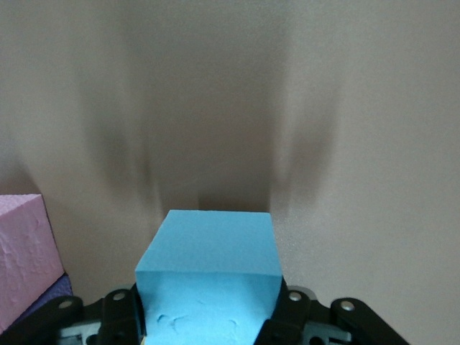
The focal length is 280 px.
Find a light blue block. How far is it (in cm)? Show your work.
Location: (210, 276)
Opposite edges: (136, 277), (281, 277)
Size in the image = 281 - 136 = 145 px
Actual size ≈ 5.9 cm
Distance = focal length × actual size / size in the image = 280 × 5.9 / 145 = 11.4 cm
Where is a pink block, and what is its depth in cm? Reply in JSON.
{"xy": [31, 266], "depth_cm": 17.4}
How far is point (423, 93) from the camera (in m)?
0.14
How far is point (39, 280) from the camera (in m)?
0.18
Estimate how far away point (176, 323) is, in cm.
12.0
